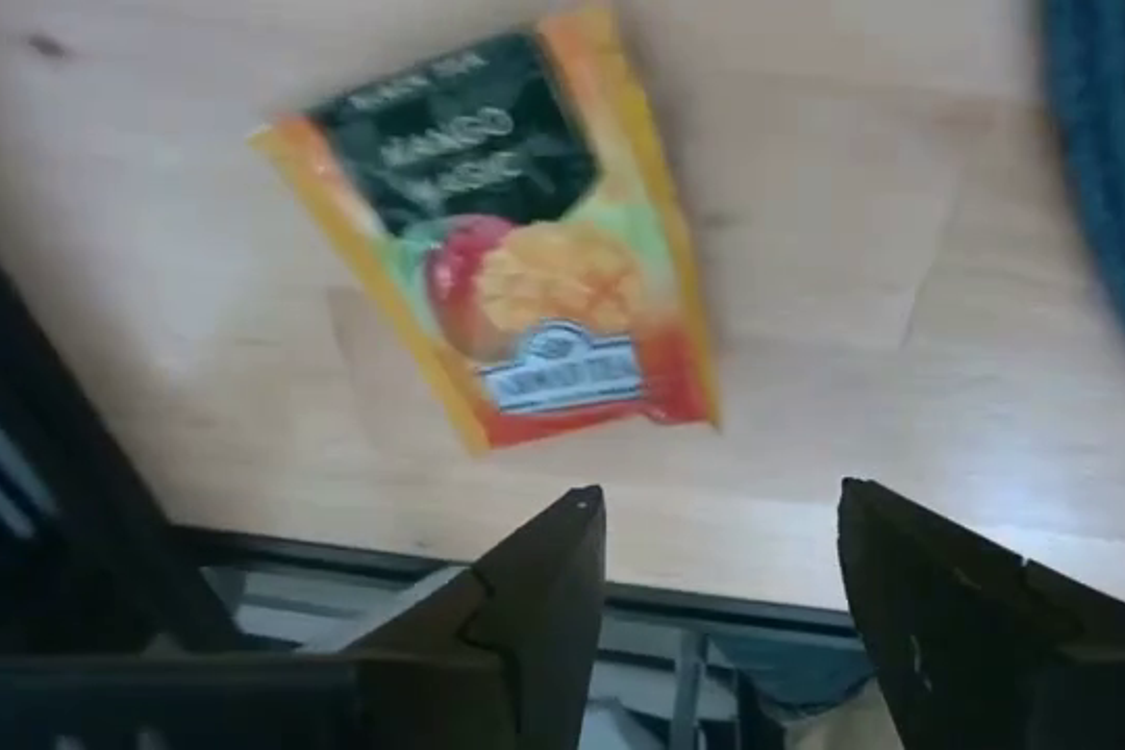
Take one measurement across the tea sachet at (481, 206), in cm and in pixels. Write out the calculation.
Physical size ≈ 7.1 cm
Edge pixels: (429, 61), (562, 430)
Size in the image = √((562 − 429)² + (430 − 61)²) = 392 px
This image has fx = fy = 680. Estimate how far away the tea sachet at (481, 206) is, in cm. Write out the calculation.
Depth = focal length × physical size ÷ size in the image = 680 × 7.1 ÷ 392 = 12.3 cm
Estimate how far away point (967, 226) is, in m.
0.109
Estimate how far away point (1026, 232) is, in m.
0.108
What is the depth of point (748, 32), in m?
0.093
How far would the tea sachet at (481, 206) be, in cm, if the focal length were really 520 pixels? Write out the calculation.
Depth = focal length × physical size ÷ size in the image = 520 × 7.1 ÷ 392 = 9.4 cm
